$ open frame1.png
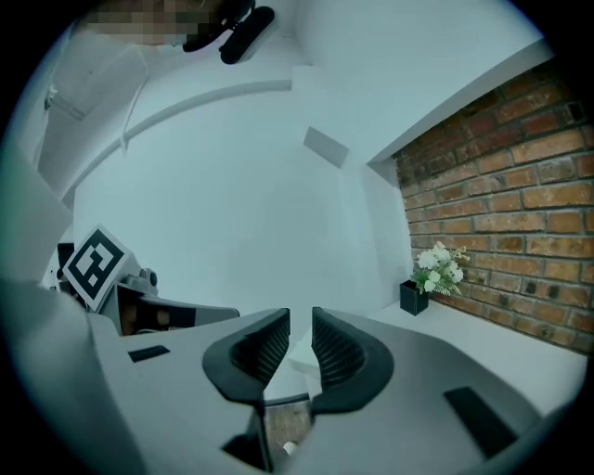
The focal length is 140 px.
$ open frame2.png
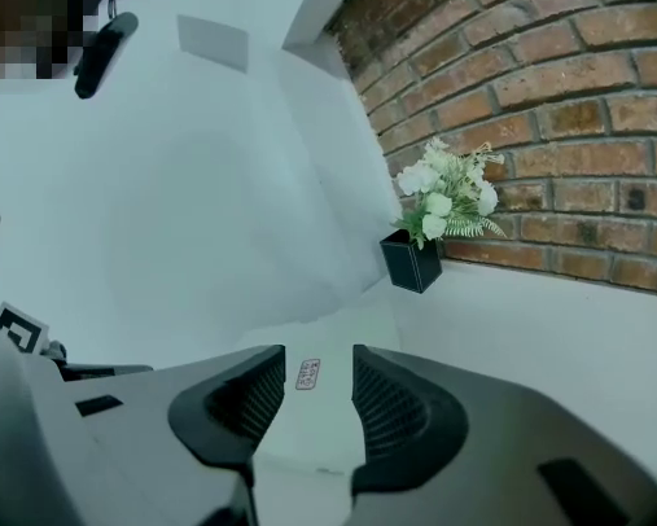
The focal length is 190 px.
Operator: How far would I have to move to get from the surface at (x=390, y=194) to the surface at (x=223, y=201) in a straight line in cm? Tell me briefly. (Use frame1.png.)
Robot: Just about 82.8 centimetres.
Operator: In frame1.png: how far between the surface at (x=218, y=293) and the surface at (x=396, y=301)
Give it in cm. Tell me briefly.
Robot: About 89.7 centimetres apart.
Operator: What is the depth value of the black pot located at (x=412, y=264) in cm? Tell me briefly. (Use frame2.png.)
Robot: Somewhere near 39.2 centimetres.
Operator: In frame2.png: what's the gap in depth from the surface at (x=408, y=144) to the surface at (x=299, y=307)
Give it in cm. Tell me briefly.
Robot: by 22.3 centimetres
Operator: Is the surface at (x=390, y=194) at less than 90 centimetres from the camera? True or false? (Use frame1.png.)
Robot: true
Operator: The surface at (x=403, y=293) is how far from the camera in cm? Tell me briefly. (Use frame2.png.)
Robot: Looks like 44.5 centimetres.
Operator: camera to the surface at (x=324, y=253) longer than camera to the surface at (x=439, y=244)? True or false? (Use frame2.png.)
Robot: true
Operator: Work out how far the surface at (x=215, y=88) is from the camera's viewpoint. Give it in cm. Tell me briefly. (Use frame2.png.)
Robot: That's 39.5 centimetres.
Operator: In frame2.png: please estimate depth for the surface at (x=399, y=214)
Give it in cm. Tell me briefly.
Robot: 54.9 centimetres or so.
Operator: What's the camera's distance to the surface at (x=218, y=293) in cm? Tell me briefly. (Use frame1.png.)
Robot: The surface at (x=218, y=293) sits about 63.3 centimetres away.
